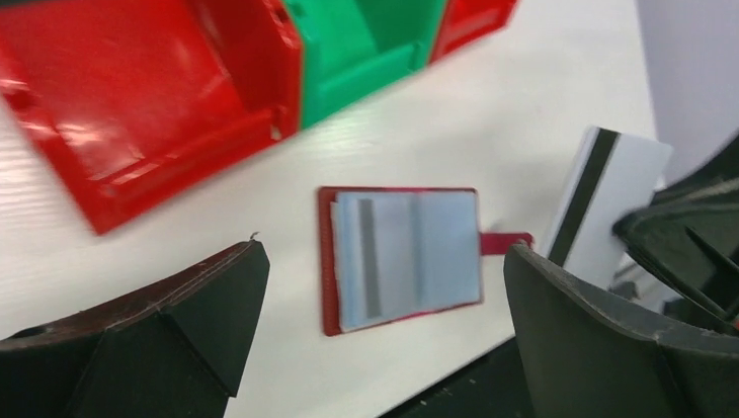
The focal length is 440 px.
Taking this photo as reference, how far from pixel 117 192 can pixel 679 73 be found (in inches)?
29.23

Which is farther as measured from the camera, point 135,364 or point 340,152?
point 340,152

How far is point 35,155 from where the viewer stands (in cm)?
22.4

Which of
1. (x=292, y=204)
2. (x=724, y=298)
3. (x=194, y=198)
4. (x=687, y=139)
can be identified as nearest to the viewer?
(x=724, y=298)

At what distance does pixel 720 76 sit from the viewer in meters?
0.584

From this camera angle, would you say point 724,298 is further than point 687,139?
No

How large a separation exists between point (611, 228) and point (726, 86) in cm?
58.7

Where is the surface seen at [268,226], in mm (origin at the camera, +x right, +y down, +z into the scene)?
(-64, 11, 288)

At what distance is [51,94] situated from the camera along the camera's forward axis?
0.227 meters

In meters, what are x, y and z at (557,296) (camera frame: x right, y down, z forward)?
(0.043, 0.020, 0.097)

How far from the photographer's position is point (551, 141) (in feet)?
1.560

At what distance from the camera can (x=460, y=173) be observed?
39.0 cm

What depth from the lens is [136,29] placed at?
0.820 feet

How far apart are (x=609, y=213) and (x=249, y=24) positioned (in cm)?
20.1

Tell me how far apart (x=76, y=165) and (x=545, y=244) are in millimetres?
196

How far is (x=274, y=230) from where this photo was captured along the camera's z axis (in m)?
0.290

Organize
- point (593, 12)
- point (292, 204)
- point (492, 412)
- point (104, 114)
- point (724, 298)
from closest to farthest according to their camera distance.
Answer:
point (724, 298) → point (104, 114) → point (292, 204) → point (492, 412) → point (593, 12)

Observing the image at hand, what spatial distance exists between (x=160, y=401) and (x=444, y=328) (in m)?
0.308

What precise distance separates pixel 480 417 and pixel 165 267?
0.295 meters

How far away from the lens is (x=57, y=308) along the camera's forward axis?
0.740 ft

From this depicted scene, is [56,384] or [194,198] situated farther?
[194,198]

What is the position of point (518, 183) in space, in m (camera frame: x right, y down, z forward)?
(0.152, -0.026, 0.438)

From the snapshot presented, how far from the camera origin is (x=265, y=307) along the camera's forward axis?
28.4 cm
